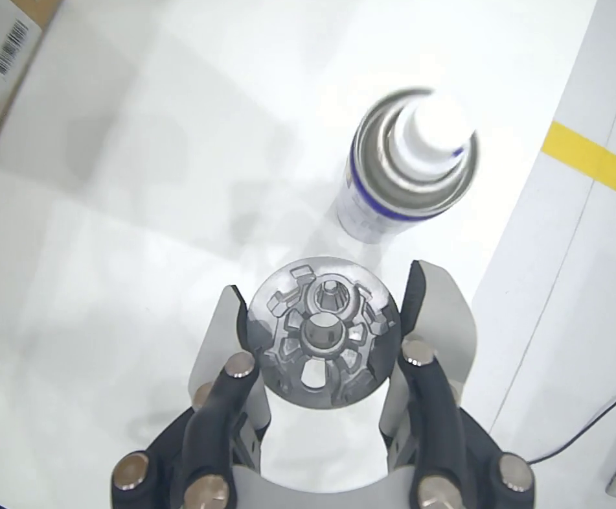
What's the depth to the round metal disc seen at (x=323, y=343)? Answer in cm. Answer: From the viewpoint of this photo, the round metal disc seen at (x=323, y=343) is 10.9 centimetres away.
Find the distance between the can seen at (x=408, y=163) and the camera. Answer in cm. Answer: The depth of the can seen at (x=408, y=163) is 9.9 centimetres.
Work out how far the point at (x=291, y=349) is from the camera's viewpoint. Answer in cm. Answer: The camera depth at the point at (x=291, y=349) is 11.0 centimetres.
What's the depth to the point at (x=87, y=439)? Answer in cm. Answer: In camera coordinates, the point at (x=87, y=439) has a depth of 21.1 centimetres.
